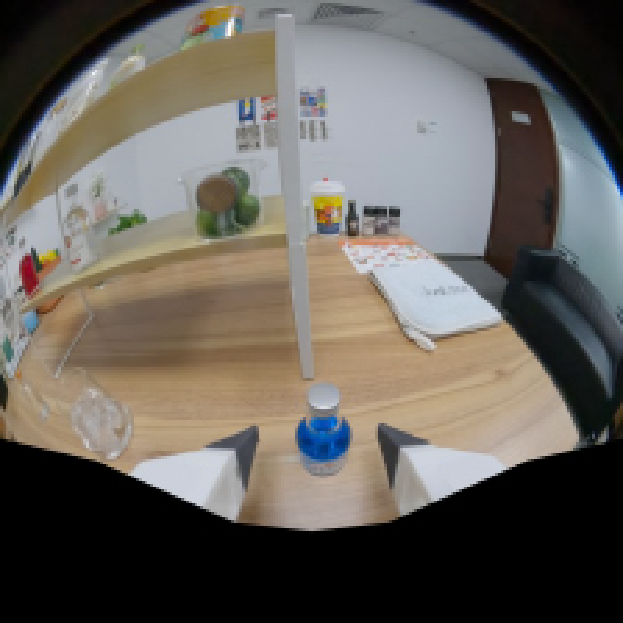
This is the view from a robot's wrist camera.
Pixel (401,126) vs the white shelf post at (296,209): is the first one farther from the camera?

yes

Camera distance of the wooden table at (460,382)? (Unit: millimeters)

235 mm

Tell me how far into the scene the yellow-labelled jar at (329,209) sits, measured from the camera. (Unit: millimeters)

567 mm

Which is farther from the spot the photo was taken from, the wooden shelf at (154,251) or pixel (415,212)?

pixel (415,212)

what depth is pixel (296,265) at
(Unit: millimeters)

174 mm

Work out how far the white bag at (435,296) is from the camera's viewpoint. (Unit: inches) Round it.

14 in

